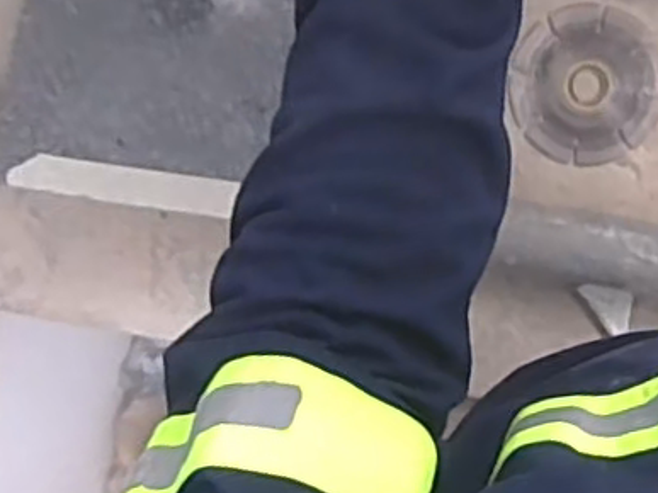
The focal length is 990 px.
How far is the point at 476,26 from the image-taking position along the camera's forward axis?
0.34m

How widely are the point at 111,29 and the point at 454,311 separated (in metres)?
0.42

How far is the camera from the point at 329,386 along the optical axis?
33.4 centimetres

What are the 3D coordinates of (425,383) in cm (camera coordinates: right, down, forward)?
(3.8, 5.3, 37.6)

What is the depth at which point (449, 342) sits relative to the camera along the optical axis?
0.39 metres

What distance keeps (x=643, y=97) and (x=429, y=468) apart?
0.43 meters

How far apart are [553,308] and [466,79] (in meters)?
0.37

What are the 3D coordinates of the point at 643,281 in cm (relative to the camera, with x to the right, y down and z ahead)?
(20.5, 2.2, 62.1)

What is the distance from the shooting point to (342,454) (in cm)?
31.6

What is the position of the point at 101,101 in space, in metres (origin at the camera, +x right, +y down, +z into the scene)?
(-0.145, -0.092, 0.708)

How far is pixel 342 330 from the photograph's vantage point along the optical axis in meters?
0.35

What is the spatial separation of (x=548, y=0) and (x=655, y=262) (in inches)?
7.99

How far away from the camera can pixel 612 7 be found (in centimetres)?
68.3

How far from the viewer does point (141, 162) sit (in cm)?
68.9

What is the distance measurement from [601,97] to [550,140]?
4.5 cm

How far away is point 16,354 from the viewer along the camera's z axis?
49.21 inches

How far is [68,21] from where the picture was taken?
72.4 cm
